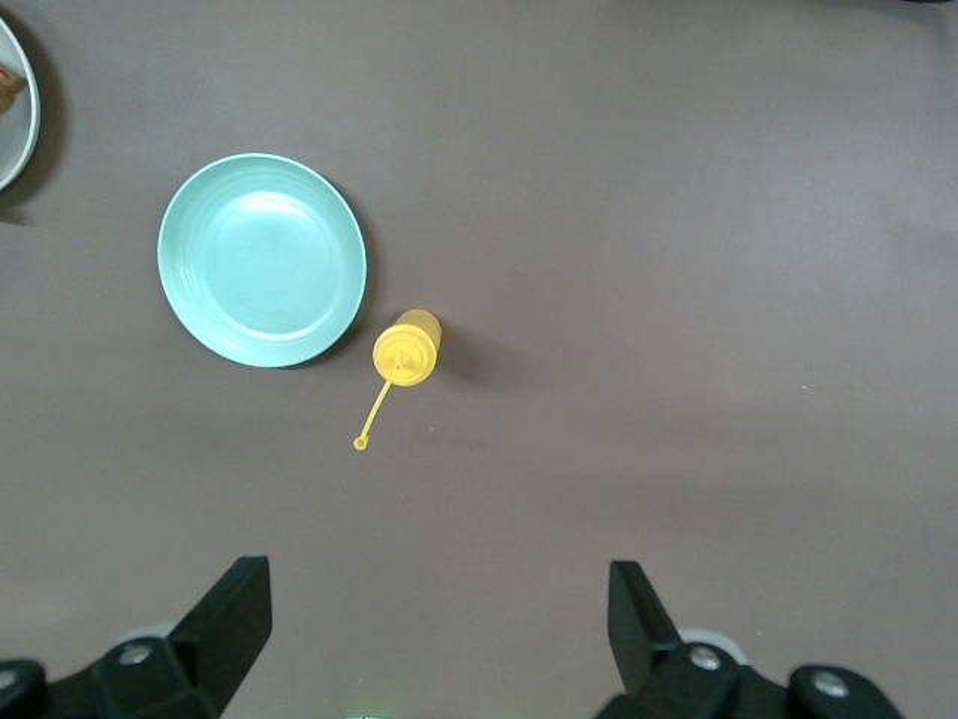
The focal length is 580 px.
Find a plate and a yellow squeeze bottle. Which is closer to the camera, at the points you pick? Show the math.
Plate: pixel (261, 253), depth: about 56.1 cm
Yellow squeeze bottle: pixel (407, 348), depth: about 42.9 cm
Comparison: 42.9 < 56.1
Closer: yellow squeeze bottle
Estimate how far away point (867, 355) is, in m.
0.576
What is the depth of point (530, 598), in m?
0.633
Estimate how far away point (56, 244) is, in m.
0.570
